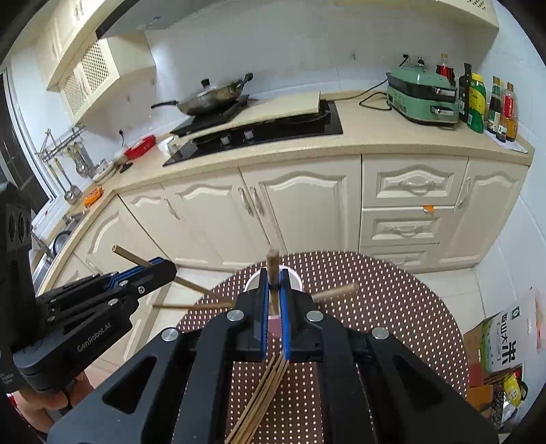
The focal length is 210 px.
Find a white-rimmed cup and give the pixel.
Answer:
(294, 277)

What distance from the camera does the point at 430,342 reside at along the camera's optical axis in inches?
8.88

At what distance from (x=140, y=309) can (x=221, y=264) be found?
625 mm

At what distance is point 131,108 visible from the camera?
3.684 ft

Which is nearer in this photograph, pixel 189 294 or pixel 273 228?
pixel 273 228

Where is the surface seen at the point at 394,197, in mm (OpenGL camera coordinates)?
(422, 86, -637)

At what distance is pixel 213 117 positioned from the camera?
73.3cm

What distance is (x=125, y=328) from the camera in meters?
0.08

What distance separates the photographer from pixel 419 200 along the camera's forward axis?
24.21 inches

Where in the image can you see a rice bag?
(505, 345)

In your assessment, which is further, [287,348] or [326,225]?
[326,225]

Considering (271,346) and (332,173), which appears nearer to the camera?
(271,346)

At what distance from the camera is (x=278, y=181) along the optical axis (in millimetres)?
700

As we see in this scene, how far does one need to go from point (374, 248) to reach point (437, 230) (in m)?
0.30

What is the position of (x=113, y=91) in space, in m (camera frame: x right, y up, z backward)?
(-1.006, 0.834, -0.849)

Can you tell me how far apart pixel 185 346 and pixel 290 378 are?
11.15 inches

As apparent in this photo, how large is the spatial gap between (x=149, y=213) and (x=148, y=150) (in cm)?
53.1

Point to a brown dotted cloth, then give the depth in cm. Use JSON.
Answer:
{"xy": [382, 301], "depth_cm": 30.9}

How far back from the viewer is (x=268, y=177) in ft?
2.29

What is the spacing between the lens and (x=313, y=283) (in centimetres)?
37.6
